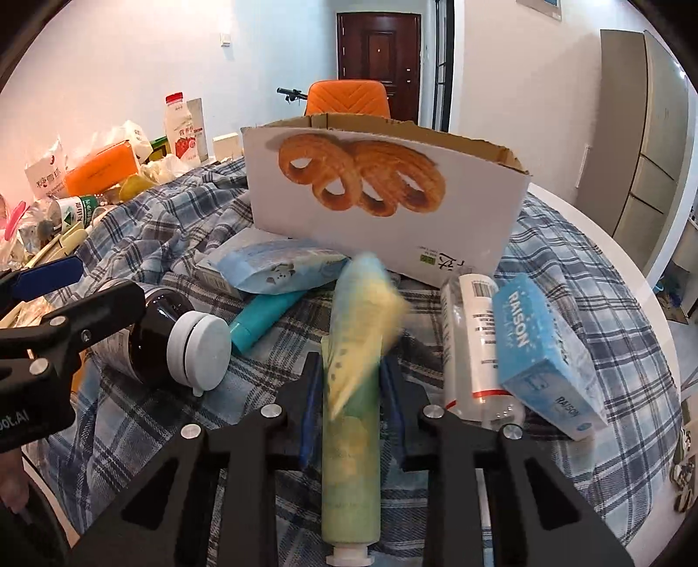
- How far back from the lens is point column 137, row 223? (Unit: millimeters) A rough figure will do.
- 256 millimeters
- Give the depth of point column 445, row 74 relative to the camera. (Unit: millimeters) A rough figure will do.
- 1712 millimeters
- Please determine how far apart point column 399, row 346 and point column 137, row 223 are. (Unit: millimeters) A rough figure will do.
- 339 millimeters
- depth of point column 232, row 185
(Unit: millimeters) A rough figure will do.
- 336 millimeters
